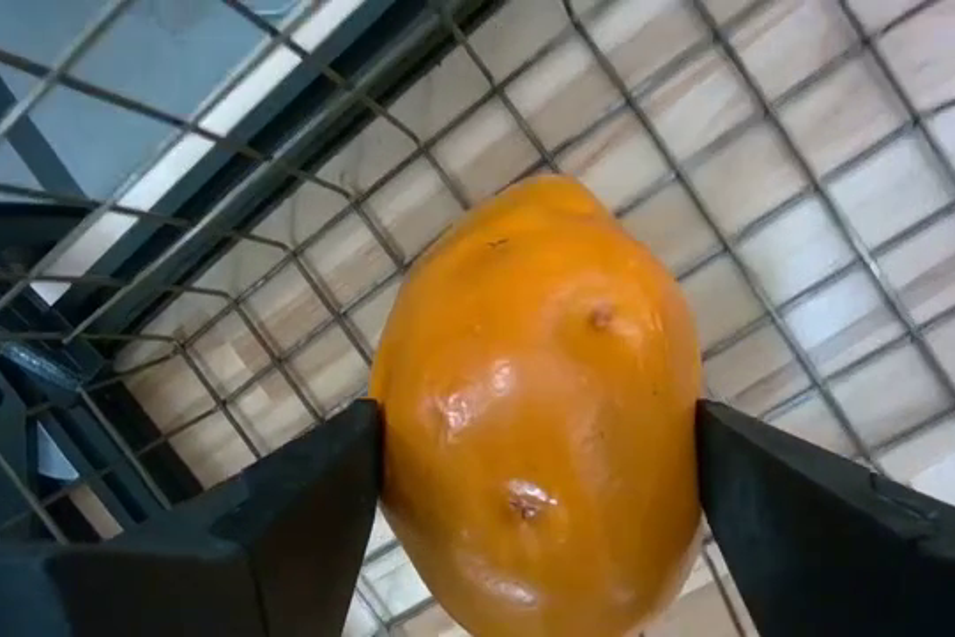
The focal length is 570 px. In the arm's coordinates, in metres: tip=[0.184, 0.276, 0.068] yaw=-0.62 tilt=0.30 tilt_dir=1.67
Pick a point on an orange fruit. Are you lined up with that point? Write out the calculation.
Orange fruit: at (533, 407)
Where the gripper would land: (538, 423)
Gap right in the image ≈ 0.002 m
Gap up in the image ≈ 0.009 m
Image right, in the arm's axes = (cos(yaw), sin(yaw)) = (cos(-0.62), sin(-0.62)) = (0.814, -0.581)
Image up, in the arm's axes = (-sin(yaw), cos(yaw)) = (0.581, 0.814)
Move = gap right × image right + gap up × image up = 0.002 × (0.814, -0.581) + 0.009 × (0.581, 0.814) = (0.007, 0.006) m
New position = tip + move = (0.184, 0.276) + (0.007, 0.006) = (0.191, 0.282) m
Length of the move = √(0.007² + 0.006²) = 0.009 m
Lined up (within 0.02 m)? 0.009 < 0.02, so yes
